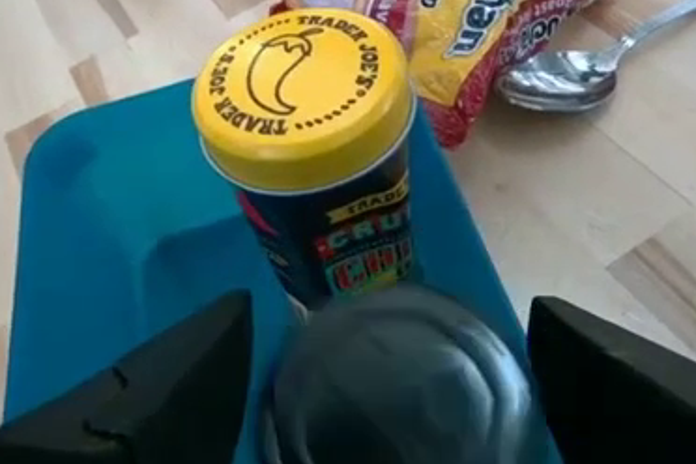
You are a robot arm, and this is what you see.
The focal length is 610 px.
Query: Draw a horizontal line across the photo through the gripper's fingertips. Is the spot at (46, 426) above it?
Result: no
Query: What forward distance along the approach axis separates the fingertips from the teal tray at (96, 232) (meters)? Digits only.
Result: 0.114
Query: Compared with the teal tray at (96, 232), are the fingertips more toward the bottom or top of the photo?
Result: bottom
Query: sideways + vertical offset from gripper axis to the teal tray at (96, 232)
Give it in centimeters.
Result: left 10.1, then down 3.0
